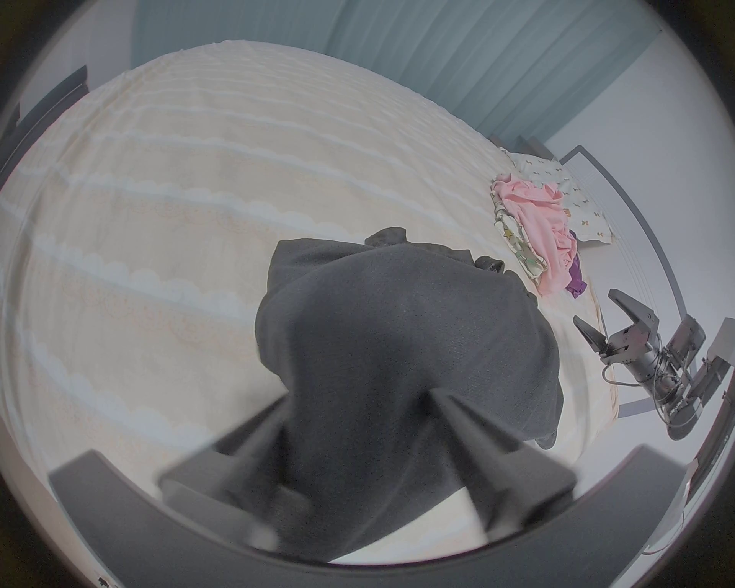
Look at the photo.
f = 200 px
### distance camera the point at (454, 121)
around 663 mm

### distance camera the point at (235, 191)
around 131 mm

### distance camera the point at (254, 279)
around 115 mm

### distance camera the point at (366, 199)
around 185 mm

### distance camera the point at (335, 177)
around 181 mm

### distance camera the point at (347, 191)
around 179 mm

